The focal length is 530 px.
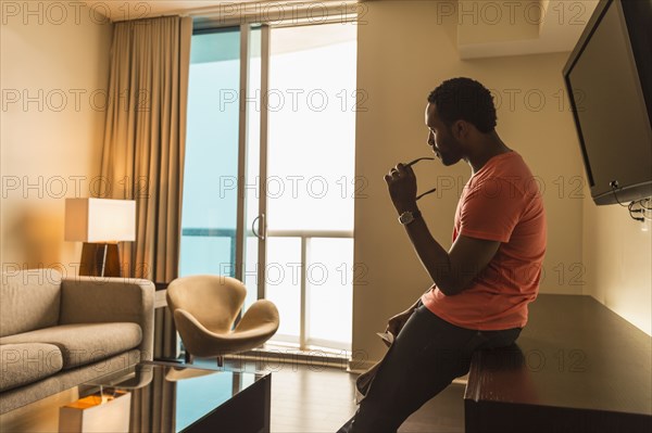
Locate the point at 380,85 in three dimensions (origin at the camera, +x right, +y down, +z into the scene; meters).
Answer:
(0.42, -1.02, 4.11)

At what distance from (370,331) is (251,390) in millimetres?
1672

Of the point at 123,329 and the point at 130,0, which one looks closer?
the point at 123,329

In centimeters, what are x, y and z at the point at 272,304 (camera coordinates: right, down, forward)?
(-38, 63, 380)

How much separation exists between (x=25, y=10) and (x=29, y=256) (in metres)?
1.86

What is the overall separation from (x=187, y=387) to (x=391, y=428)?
1519 millimetres

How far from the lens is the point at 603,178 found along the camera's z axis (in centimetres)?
209

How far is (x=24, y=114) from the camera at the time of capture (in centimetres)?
398

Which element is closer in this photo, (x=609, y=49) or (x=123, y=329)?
(x=609, y=49)

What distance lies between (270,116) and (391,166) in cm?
127

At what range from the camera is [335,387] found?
147 inches

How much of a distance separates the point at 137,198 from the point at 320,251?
1.69 m

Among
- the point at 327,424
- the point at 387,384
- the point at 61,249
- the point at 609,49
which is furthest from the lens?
the point at 61,249

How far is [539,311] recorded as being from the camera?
99.8 inches

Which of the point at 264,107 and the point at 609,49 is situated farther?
the point at 264,107

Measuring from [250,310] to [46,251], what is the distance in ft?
5.78

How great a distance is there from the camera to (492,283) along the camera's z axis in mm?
1374

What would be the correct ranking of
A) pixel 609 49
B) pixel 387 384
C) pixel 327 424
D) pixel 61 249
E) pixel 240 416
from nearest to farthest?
pixel 387 384, pixel 609 49, pixel 240 416, pixel 327 424, pixel 61 249

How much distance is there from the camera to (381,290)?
405 centimetres

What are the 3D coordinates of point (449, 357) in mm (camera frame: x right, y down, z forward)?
(321, 368, 1385)

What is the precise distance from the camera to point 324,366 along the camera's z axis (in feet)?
14.2

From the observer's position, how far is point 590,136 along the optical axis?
85.5 inches

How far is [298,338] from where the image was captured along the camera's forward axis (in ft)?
16.0
